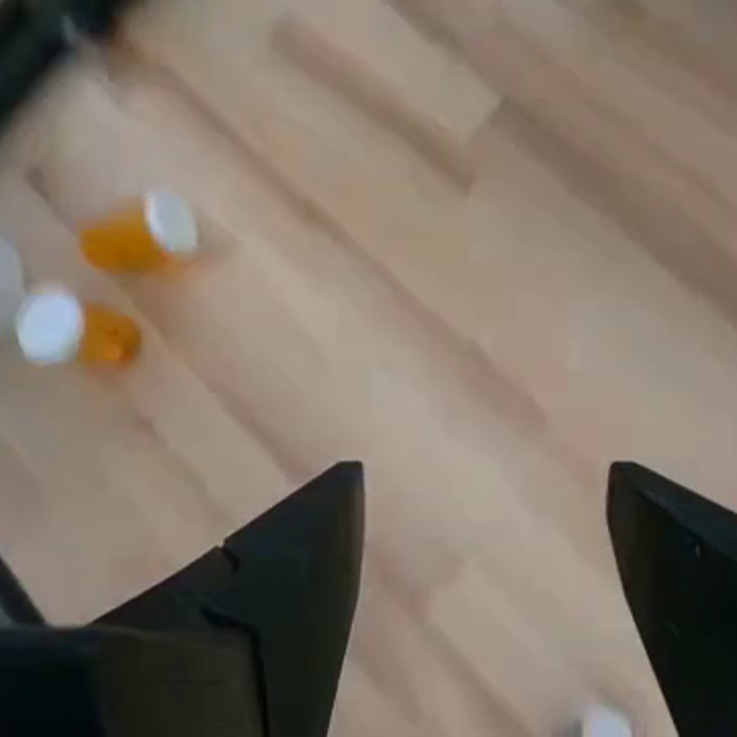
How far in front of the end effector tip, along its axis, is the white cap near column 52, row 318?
The white cap near column 52, row 318: 29.6 cm.
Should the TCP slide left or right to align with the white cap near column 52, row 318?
left
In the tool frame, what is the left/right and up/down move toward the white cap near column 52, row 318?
Move the gripper 24.3 cm to the left and 5.6 cm down.
